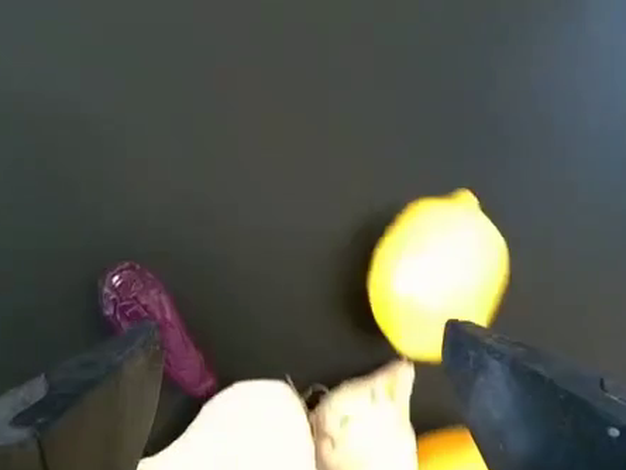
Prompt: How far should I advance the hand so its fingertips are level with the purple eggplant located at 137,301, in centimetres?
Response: About 3.9 centimetres, forward only.

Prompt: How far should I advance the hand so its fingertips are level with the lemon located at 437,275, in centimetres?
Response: About 5.2 centimetres, forward only.

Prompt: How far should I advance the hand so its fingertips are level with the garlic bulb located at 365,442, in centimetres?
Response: About 2.6 centimetres, forward only.

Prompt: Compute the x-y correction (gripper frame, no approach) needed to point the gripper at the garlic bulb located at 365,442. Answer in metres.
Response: The gripper should go 0.024 metres right and 0.055 metres down.

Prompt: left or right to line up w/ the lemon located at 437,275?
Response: Right, as far as I can tell.

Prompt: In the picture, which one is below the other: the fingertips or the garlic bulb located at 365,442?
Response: The garlic bulb located at 365,442 appears below the fingertips in the picture.

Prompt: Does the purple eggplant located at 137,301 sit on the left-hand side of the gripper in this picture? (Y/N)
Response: Y

